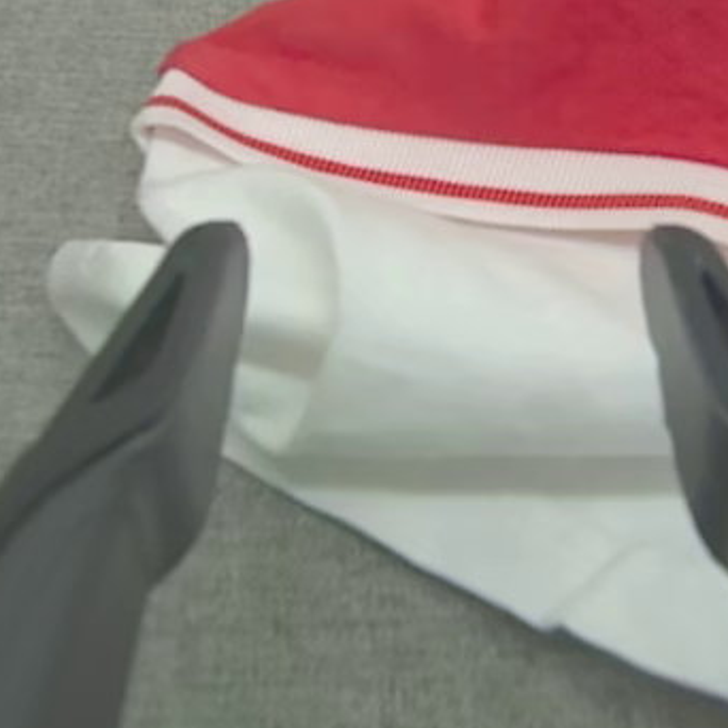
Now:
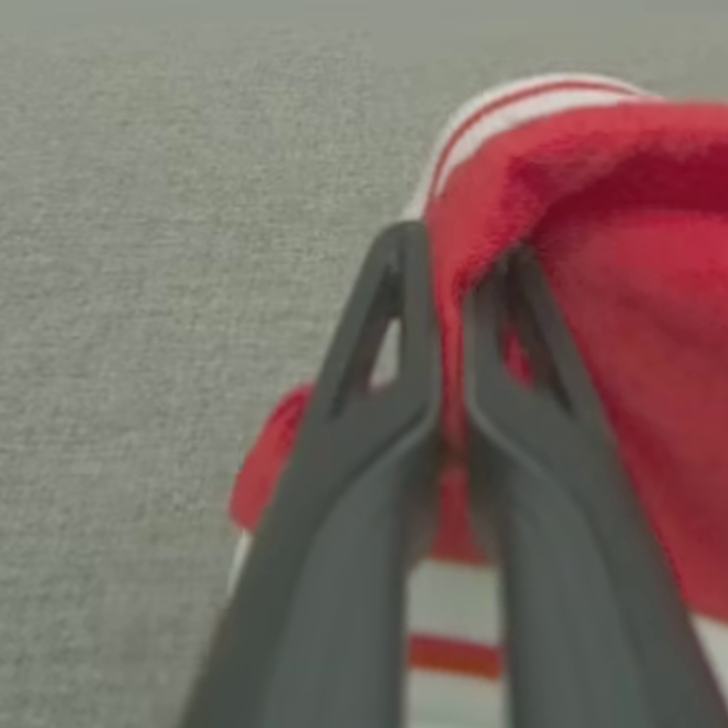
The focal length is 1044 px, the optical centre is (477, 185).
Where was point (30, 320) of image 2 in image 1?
out of view
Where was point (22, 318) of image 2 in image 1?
out of view
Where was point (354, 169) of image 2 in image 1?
out of view
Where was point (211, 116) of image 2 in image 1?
out of view
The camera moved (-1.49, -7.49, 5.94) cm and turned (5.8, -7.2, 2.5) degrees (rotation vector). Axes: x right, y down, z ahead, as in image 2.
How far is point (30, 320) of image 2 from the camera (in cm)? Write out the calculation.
Same point in image 1: out of view, so can't triangulate
Depth by eye ≈ 20.4 cm
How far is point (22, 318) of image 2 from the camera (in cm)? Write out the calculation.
Same point in image 1: out of view, so can't triangulate
Depth by eye ≈ 20.5 cm
